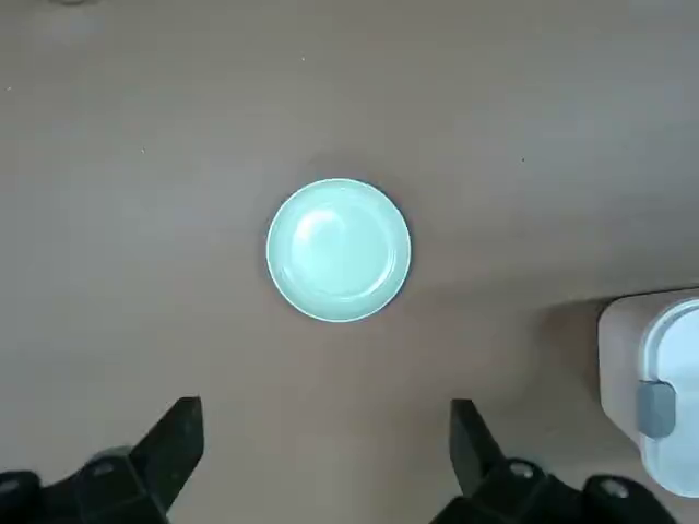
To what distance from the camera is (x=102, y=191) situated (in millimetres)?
607

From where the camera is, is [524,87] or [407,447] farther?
[407,447]

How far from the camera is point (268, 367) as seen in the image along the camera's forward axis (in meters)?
0.635

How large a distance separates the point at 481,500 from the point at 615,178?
2.121 ft

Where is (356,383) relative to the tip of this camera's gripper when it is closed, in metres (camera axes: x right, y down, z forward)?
(0.016, 0.123, 0.480)

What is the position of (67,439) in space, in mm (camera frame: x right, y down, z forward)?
(-441, 266, 651)

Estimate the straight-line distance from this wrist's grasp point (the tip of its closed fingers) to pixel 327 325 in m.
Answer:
0.472

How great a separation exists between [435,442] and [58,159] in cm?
69.2

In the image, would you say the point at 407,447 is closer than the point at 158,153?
No

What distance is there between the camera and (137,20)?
0.580 metres

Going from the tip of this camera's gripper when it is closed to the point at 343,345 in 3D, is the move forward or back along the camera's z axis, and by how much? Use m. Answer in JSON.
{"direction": "forward", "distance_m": 0.474}

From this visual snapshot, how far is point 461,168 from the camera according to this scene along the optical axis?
1.964ft

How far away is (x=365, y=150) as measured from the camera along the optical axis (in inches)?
23.48

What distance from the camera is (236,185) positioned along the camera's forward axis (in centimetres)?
60.4

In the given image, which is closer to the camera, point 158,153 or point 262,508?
point 158,153

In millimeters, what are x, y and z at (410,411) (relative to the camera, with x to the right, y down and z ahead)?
(89, 216, 639)

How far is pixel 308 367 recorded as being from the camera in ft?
2.080

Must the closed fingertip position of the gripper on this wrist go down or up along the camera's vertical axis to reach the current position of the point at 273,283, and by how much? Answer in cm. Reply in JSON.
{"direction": "up", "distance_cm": 2.8}

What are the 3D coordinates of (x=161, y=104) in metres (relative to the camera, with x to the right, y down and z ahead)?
(-0.268, -0.231, 0.592)

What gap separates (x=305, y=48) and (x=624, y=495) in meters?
0.619

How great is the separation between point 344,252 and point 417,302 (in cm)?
13.0

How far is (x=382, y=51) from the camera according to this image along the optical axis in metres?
0.581

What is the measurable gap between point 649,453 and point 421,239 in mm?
380

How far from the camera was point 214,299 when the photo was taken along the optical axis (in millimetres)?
623

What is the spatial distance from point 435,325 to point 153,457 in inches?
21.52
